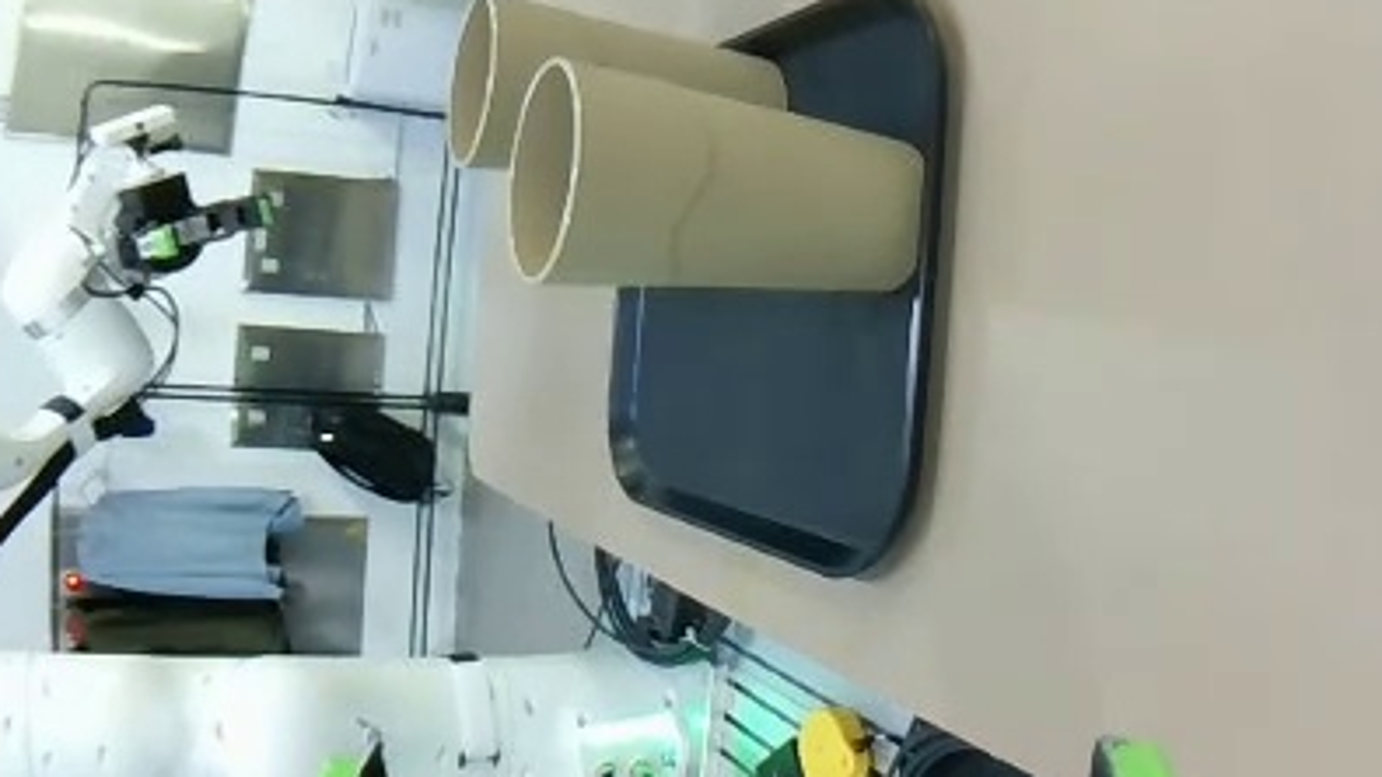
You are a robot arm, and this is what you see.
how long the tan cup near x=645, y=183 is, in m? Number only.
0.165
